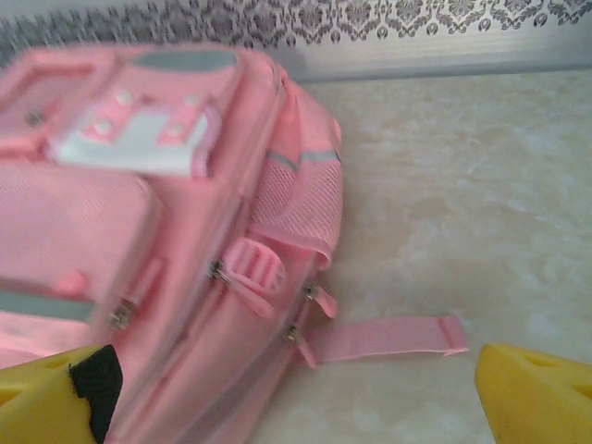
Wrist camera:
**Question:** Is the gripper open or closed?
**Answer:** The gripper is open, with its two fingers wide apart.

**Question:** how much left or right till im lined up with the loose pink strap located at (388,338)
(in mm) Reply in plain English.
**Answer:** Roughly 65 millimeters to the right for the loose pink strap located at (388,338).

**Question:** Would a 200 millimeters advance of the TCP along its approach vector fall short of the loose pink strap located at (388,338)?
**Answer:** No.

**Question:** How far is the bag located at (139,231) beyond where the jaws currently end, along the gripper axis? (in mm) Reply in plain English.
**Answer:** About 109 millimeters along the axis.

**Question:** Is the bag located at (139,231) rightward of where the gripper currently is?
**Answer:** No.

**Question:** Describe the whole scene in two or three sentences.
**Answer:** A pink backpack with zippers, pockets and a mesh side pocket fills the left side of the view, with a pink strap stretching out to its right. It rests on a beige, marble-like surface, and a strip with a dark ornate pattern runs along the back. Yellow gripper fingers show at the lower left and lower right edges.

